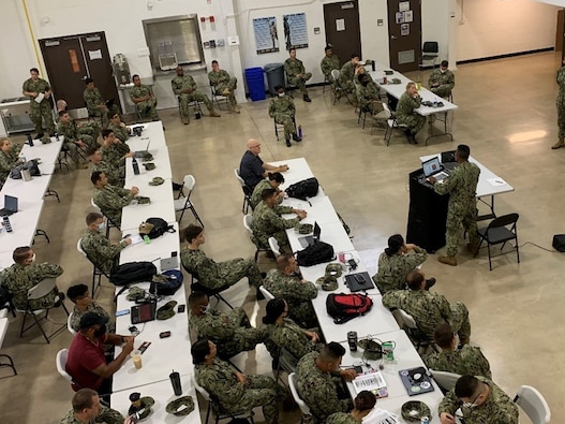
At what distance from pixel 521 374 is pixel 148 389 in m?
3.70

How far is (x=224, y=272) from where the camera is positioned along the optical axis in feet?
25.2

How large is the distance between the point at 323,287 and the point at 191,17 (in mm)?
11177

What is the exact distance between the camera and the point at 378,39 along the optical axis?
1737 centimetres

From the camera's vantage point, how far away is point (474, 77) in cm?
1679

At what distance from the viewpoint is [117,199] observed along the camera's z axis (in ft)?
31.1

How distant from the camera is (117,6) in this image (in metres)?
15.9

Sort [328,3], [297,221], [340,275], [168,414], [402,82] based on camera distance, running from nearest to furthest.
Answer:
1. [168,414]
2. [340,275]
3. [297,221]
4. [402,82]
5. [328,3]

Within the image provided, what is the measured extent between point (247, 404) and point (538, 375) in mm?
3018

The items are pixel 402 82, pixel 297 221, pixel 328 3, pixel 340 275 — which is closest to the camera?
pixel 340 275

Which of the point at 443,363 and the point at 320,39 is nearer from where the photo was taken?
the point at 443,363

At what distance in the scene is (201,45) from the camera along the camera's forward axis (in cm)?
1646

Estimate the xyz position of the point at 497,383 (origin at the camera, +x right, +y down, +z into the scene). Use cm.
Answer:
(219, 174, 640)

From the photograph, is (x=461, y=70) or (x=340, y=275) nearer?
(x=340, y=275)

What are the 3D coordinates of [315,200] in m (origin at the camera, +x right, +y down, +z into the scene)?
(0.47, -0.16, 8.98)

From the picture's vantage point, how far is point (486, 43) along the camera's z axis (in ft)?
59.1

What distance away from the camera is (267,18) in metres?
16.6

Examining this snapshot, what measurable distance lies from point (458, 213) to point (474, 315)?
4.83 feet

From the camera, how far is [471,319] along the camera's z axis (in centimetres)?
747

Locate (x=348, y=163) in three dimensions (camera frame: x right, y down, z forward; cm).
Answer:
(126, -91, 1221)

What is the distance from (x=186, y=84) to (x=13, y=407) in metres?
10.0

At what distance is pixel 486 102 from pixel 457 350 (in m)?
10.3

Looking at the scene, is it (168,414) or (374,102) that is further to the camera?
(374,102)
